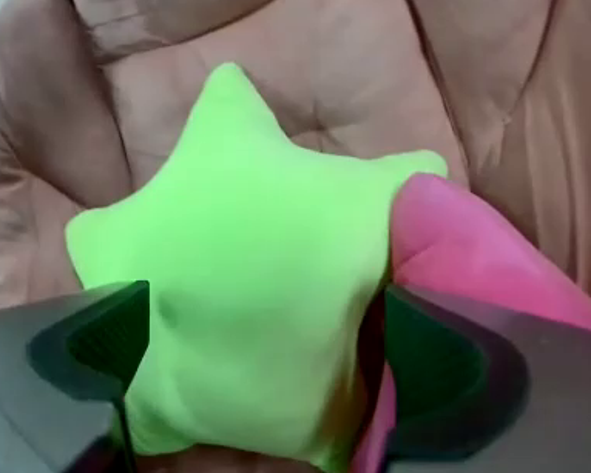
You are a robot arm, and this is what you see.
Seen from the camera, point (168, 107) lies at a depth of 19.2 cm.
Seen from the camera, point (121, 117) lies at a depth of 19.6 cm.
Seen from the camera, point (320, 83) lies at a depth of 17.8 cm.
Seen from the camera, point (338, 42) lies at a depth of 15.1 cm.
